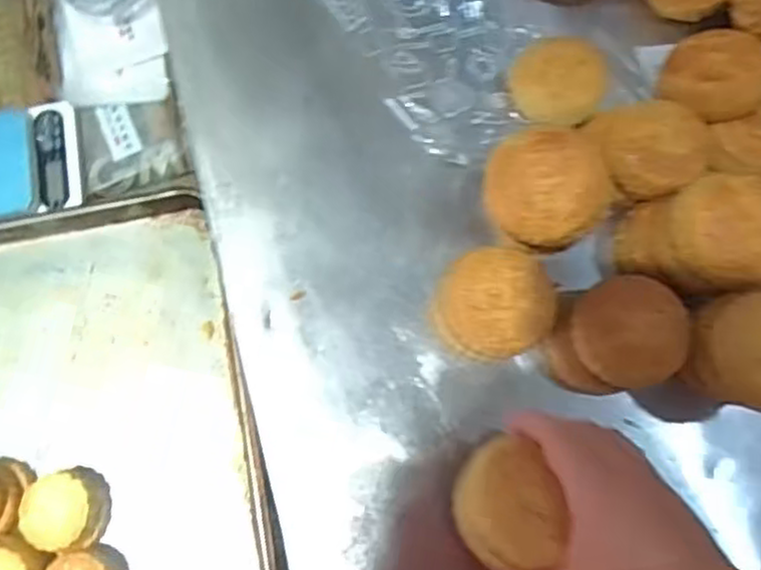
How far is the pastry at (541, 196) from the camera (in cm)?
43.8
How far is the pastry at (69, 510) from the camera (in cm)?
69.7
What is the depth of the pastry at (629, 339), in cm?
46.4
